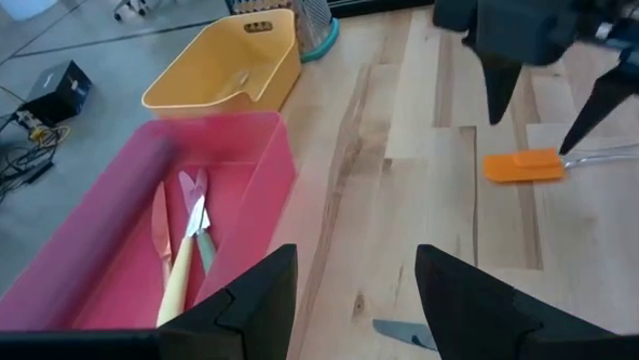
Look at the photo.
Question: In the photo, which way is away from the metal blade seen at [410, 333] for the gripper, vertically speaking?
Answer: up

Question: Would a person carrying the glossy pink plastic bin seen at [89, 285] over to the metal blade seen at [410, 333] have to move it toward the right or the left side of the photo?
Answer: right

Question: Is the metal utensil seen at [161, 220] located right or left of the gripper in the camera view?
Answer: left

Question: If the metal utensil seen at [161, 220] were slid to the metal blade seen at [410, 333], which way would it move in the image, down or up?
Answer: down

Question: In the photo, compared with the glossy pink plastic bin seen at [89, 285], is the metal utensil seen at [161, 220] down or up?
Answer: up

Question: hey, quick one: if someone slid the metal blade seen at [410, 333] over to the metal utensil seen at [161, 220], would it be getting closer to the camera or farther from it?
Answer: farther

